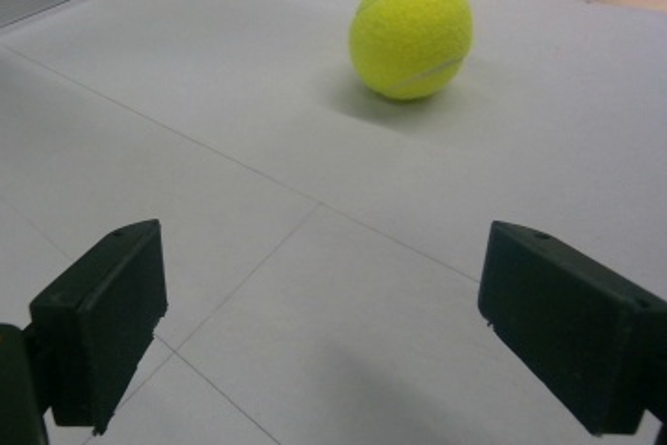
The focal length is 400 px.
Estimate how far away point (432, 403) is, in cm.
13.1
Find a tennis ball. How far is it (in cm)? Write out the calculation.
Pixel: (412, 34)
Edges: (351, 50), (469, 50)
Span in the image = 469 - 351 = 118 px
Actual span ≈ 6.1 cm
Depth = focal length · actual span / span in the image = 400 · 6.1 / 118 = 20.7 cm
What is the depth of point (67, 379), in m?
0.065
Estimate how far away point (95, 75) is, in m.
0.295
